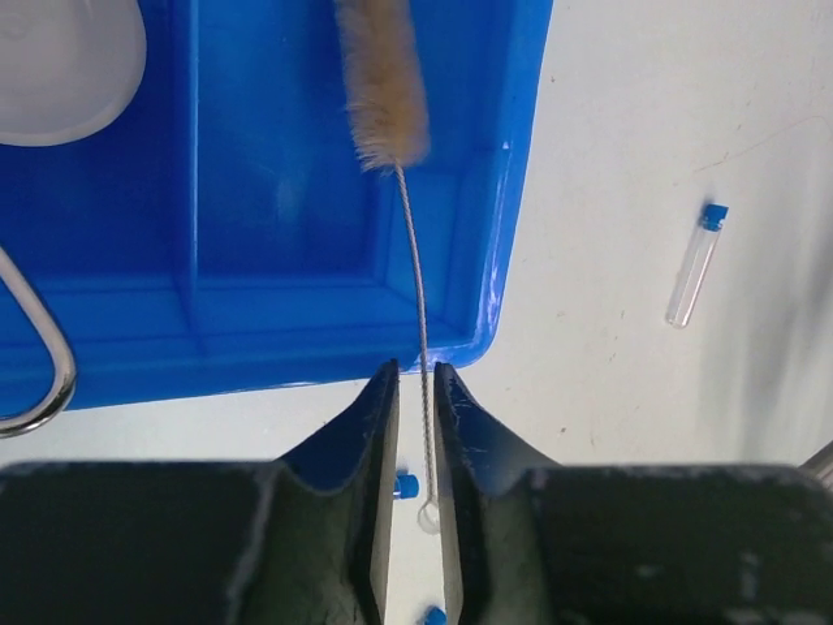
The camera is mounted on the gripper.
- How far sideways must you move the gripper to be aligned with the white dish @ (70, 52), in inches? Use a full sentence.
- I need to move sideways to line up with the white dish @ (70, 52), and the move is 4 in to the left.
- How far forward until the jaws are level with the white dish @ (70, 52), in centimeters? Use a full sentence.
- The fingertips would come level with the white dish @ (70, 52) after a forward move of 6 cm.
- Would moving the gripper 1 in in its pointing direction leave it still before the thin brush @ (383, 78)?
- Yes
